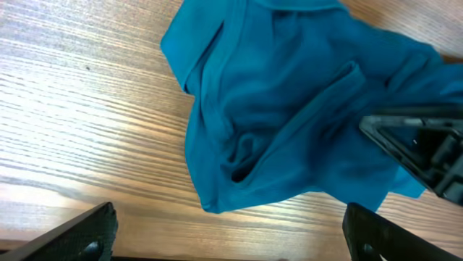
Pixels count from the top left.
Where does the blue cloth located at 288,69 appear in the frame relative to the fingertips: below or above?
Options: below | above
above
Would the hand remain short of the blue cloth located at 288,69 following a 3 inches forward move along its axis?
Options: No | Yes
Yes
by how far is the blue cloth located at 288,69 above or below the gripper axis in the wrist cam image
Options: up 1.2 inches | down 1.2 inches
up 1.2 inches
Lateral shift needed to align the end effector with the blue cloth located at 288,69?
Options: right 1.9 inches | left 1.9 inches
right 1.9 inches
